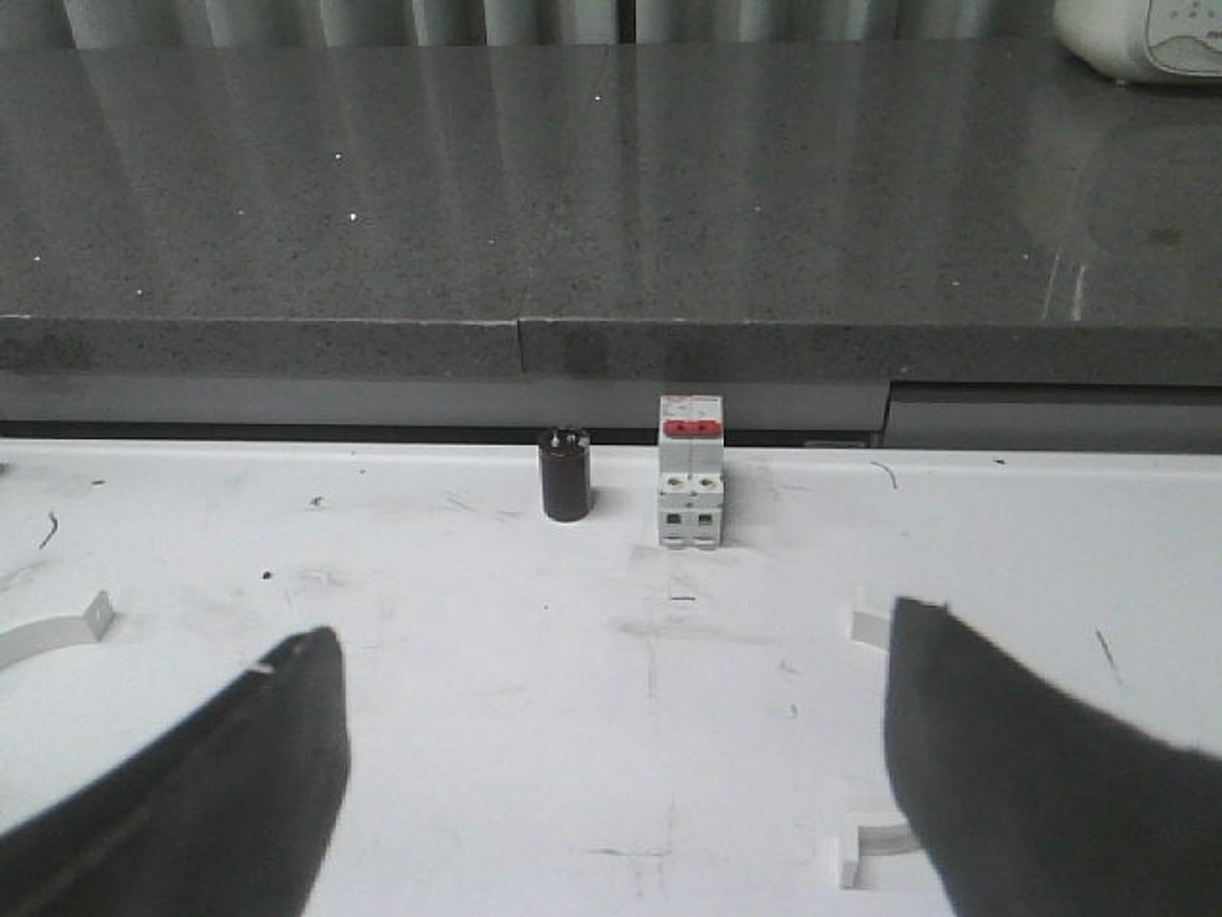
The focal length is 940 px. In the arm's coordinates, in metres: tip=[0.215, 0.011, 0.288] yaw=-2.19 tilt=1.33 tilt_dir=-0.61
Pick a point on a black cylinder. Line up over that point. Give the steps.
Black cylinder: at (562, 444)
Going straight down, the gripper lands: below the image
Error right in the image ~ -0.040 m
Error up in the image ~ 0.358 m
Image right, in the arm's axes = (cos(yaw), sin(yaw)) = (cos(-2.19), sin(-2.19)) = (-0.580, -0.814)
Image up, in the arm's axes = (-sin(yaw), cos(yaw)) = (0.814, -0.580)
Move = error right * image right + error up * image up = -0.040 * (-0.580, -0.814) + 0.358 * (0.814, -0.580) = (0.315, -0.175) m
New position = tip + move = (0.215, 0.011) + (0.315, -0.175) = (0.530, -0.164) m
Distance to move = sqrt(0.315**2 + (-0.175)**2) = 0.360 m
Lined up before moving (within 0.02 m)? 0.360 >= 0.02, so no
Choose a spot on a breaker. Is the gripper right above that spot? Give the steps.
Breaker: at (690, 419)
Going straight down, the gripper lands: below the image
Error right in the image ~ 0.031 m
Error up in the image ~ 0.349 m
Image right, in the arm's axes = (cos(yaw), sin(yaw)) = (cos(-2.19), sin(-2.19)) = (-0.580, -0.814)
Image up, in the arm's axes = (-sin(yaw), cos(yaw)) = (0.814, -0.580)
Move = error right * image right + error up * image up = 0.031 * (-0.580, -0.814) + 0.349 * (0.814, -0.580) = (0.266, -0.228) m
New position = tip + move = (0.215, 0.011) + (0.266, -0.228) = (0.481, -0.217) m
Distance to move = sqrt(0.266**2 + (-0.228)**2) = 0.350 m
Lined up (within 0.02 m)? 0.350 >= 0.02, so no
